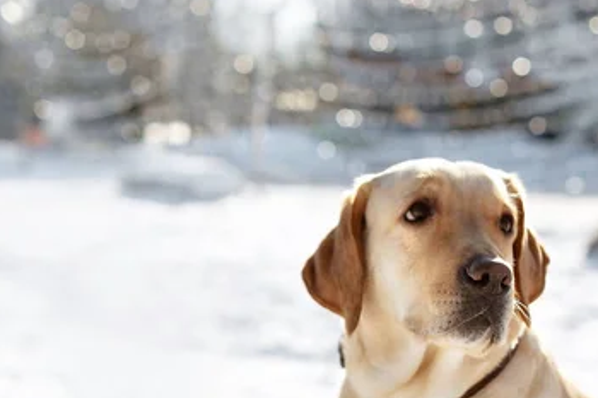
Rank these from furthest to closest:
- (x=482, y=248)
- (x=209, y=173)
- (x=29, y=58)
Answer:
(x=29, y=58), (x=209, y=173), (x=482, y=248)

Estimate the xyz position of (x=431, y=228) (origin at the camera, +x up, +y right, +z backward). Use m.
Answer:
(-0.06, 0.28, -2.19)

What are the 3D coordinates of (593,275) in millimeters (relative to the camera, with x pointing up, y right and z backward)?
(-705, 2679, -9328)

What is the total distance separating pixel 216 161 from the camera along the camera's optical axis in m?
23.3

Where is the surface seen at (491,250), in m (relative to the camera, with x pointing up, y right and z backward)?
(-0.11, 0.40, -2.14)

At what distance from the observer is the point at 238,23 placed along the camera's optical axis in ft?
75.8

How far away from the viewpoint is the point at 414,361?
2226 mm

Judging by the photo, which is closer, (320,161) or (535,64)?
(535,64)

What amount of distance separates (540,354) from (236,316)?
17.4 feet

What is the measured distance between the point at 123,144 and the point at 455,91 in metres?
8.73

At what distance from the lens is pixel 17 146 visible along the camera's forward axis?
29085 millimetres

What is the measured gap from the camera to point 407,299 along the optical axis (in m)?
2.22

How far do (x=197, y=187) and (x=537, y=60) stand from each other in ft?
23.4

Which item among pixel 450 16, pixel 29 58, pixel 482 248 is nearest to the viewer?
pixel 482 248

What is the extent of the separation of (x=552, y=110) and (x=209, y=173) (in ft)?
26.4

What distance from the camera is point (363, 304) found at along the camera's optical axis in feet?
7.64

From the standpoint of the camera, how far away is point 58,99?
2449 centimetres

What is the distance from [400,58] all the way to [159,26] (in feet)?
21.2

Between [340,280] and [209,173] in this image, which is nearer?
[340,280]

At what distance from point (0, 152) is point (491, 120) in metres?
13.5

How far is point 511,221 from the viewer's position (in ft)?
7.45

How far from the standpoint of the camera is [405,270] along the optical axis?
87.4 inches

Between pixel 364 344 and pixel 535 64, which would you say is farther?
pixel 535 64
